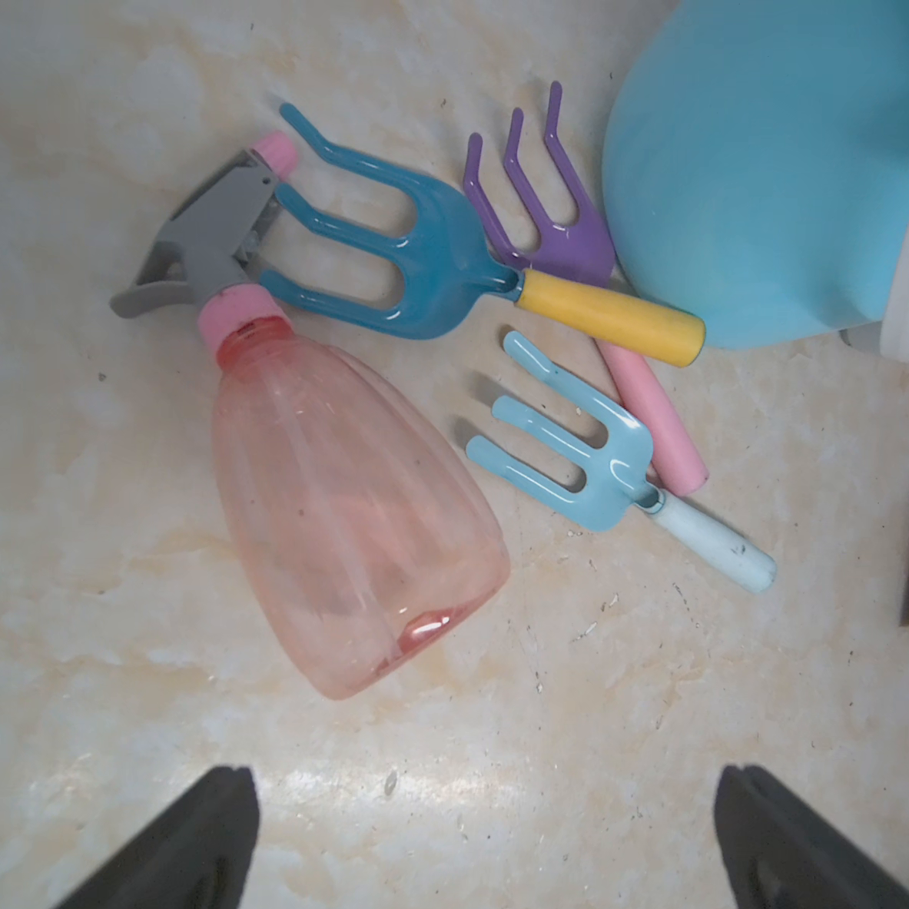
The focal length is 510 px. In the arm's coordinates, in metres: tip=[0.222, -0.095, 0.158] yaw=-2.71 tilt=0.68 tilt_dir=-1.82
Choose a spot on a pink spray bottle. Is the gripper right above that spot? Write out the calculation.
Pink spray bottle: at (345, 512)
Going straight down, the gripper lands at: (318, 621)
Offset right in the image ≈ -0.007 m (as if seen from straight overhead; perspective puts the point's pixel right of the landing spot)
Offset up in the image ≈ 0.045 m
Image right, in the arm's axes = (cos(yaw), sin(yaw)) = (cos(-2.71), sin(-2.71)) = (-0.908, -0.418)
Image up, in the arm's axes = (-sin(yaw), cos(yaw)) = (0.418, -0.908)
Move = offset right · image right + offset up · image up = -0.007 · (-0.908, -0.418) + 0.045 · (0.418, -0.908) = (0.025, -0.038) m
Goal = tip + move = (0.222, -0.095) + (0.025, -0.038) = (0.247, -0.133) m
Distance to move = √(0.025² + (-0.038)²) = 0.045 m
Lined up (within 0.02 m)? 0.045 ≥ 0.02, so no
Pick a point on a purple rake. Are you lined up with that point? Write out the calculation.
Purple rake: at (550, 233)
Going straight down, the gripper lands at: (318, 621)
Offset right in the image ≈ 0.114 m
Offset up in the image ≈ 0.181 m
Image right, in the arm's axes = (cos(yaw), sin(yaw)) = (cos(-2.71), sin(-2.71)) = (-0.908, -0.418)
Image up, in the arm's axes = (-sin(yaw), cos(yaw)) = (0.418, -0.908)
Move = offset right · image right + offset up · image up = 0.114 · (-0.908, -0.418) + 0.181 · (0.418, -0.908) = (-0.028, -0.212) m
Goal = tip + move = (0.222, -0.095) + (-0.028, -0.212) = (0.194, -0.307) m
Distance to move = √((-0.028)² + (-0.212)²) = 0.214 m
Lined up (within 0.02 m)? 0.214 ≥ 0.02, so no
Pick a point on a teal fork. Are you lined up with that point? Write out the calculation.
Teal fork: at (417, 263)
Going straight down, the gripper lands at: (318, 621)
Offset right in the image ≈ 0.039 m
Offset up in the image ≈ 0.150 m
Image right, in the arm's axes = (cos(yaw), sin(yaw)) = (cos(-2.71), sin(-2.71)) = (-0.908, -0.418)
Image up, in the arm's axes = (-sin(yaw), cos(yaw)) = (0.418, -0.908)
Move = offset right · image right + offset up · image up = 0.039 · (-0.908, -0.418) + 0.150 · (0.418, -0.908) = (0.027, -0.153) m
Goal = tip + move = (0.222, -0.095) + (0.027, -0.153) = (0.249, -0.248) m
Distance to move = √(0.027² + (-0.153)²) = 0.155 m
Lined up (within 0.02 m)? 0.155 ≥ 0.02, so no
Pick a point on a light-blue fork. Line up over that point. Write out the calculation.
Light-blue fork: at (586, 463)
Going straight down, the gripper lands at: (318, 621)
Offset right in the image ≈ 0.134 m
Offset up in the image ≈ 0.067 m
Image right, in the arm's axes = (cos(yaw), sin(yaw)) = (cos(-2.71), sin(-2.71)) = (-0.908, -0.418)
Image up, in the arm's axes = (-sin(yaw), cos(yaw)) = (0.418, -0.908)
Move = offset right · image right + offset up · image up = 0.134 · (-0.908, -0.418) + 0.067 · (0.418, -0.908) = (-0.094, -0.117) m
Goal = tip + move = (0.222, -0.095) + (-0.094, -0.117) = (0.128, -0.212) m
Distance to move = √((-0.094)² + (-0.117)²) = 0.150 m
Lined up before the move (within 0.02 m)? 0.150 ≥ 0.02, so no
